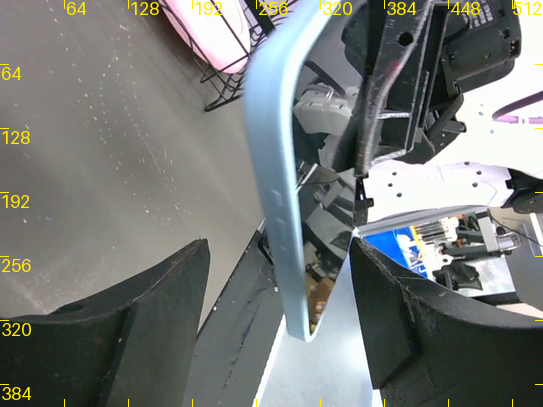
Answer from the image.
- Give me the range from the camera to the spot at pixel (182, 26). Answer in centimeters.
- About 42.4 cm
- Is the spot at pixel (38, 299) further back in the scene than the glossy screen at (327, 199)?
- Yes
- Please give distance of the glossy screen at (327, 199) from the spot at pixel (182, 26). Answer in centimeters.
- About 38.5 cm
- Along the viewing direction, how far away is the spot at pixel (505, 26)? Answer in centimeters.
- About 23.0 cm
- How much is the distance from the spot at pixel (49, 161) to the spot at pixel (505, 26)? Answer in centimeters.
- About 36.3 cm
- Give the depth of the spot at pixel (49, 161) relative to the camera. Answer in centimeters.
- About 27.3 cm
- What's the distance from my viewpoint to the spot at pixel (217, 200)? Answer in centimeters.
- About 44.5 cm
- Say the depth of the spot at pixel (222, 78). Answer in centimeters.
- About 51.6 cm
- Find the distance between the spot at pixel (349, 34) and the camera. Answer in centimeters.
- About 16.5 cm
